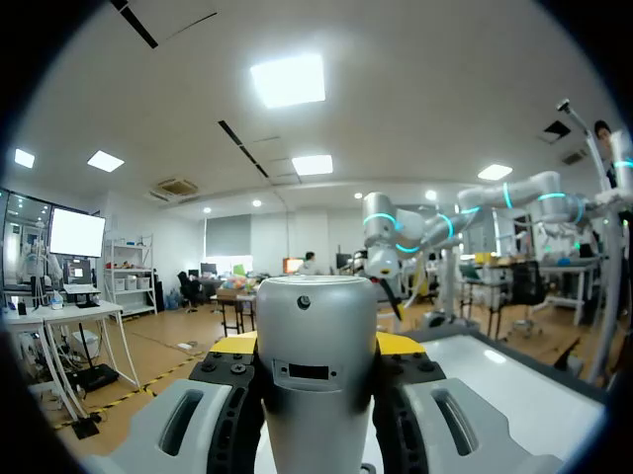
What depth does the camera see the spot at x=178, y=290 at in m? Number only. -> 4.46
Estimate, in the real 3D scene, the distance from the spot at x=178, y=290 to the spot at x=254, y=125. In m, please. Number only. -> 4.59
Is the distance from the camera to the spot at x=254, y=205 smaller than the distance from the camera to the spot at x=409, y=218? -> no
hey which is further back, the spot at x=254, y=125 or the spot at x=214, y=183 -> spot at x=214, y=183
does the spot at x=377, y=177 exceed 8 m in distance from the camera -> no
